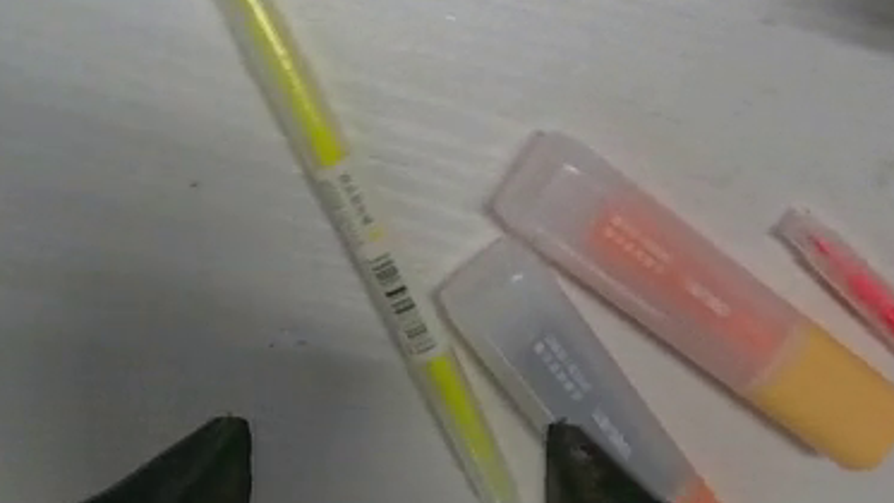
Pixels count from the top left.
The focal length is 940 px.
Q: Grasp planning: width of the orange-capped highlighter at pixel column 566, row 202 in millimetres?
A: 24 mm
